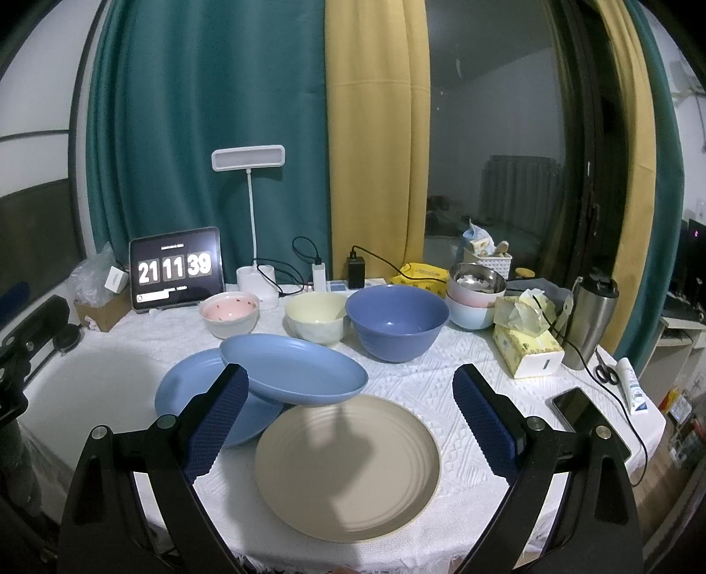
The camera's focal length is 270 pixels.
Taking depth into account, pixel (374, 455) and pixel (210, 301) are 411 millimeters apart.
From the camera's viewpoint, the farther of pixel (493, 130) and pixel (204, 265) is pixel (493, 130).
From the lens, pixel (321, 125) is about 526 millimeters away.
